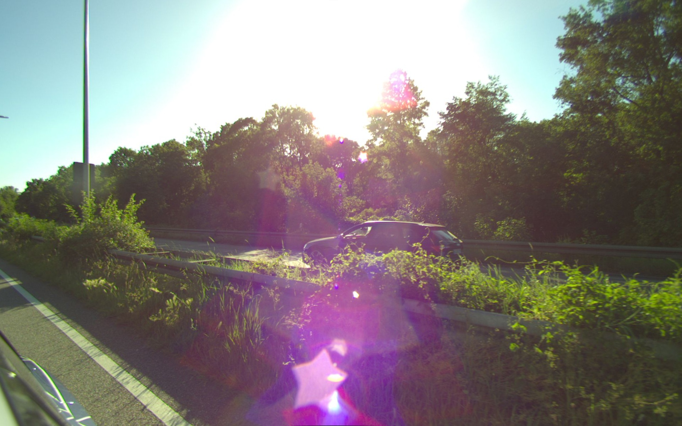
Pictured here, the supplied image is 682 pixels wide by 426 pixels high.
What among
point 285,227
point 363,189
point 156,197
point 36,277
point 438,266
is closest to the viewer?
point 438,266

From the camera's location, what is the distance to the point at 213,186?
173ft

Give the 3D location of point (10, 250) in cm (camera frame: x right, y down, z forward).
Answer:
(-1247, 143, 1358)

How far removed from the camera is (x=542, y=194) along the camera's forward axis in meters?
24.4

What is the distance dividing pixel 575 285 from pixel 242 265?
363 inches

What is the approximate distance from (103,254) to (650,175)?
75.4 feet

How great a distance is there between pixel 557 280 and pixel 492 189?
17162 millimetres

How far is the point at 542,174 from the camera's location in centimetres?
2503

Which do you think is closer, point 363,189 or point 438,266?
point 438,266

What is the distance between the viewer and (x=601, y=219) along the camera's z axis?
842 inches

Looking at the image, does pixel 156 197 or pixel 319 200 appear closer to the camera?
pixel 319 200

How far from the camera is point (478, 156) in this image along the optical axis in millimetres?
29672

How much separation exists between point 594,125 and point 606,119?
202 cm

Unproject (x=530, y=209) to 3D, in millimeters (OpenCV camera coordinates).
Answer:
(13575, -125, 24667)

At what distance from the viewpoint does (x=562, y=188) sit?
30.6 meters

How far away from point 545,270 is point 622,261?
8769 mm

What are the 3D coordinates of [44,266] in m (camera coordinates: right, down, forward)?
(-7.78, 1.43, 9.46)

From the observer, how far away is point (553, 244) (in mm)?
11341

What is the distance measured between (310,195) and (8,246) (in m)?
16.2

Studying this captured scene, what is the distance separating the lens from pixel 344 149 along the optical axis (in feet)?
260

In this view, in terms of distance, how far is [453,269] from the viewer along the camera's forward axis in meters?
7.76

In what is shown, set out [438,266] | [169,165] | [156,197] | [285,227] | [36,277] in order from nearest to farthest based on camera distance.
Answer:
[438,266] → [36,277] → [285,227] → [156,197] → [169,165]

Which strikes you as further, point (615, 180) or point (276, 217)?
point (276, 217)
